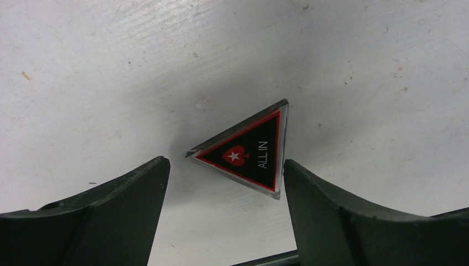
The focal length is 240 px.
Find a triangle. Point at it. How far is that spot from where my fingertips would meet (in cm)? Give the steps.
Where the fingertips would meet: at (224, 163), depth ≈ 14.9 cm
Triangle: at (241, 152), depth ≈ 14.9 cm
Forward = object depth - fingertip depth = 14.9 - 14.9 = 0.0 cm
Right of the fingertips ≈ 1.1 cm
Down from the fingertips ≈ -0.7 cm
Straight-line distance = sqrt(forward^2 + right^2 + down^2) = sqrt(0.0^2 + 1.1^2 + (-0.7)^2) = 1.3 cm
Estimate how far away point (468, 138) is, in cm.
14.9
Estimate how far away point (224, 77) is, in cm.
13.4
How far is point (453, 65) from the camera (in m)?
0.13
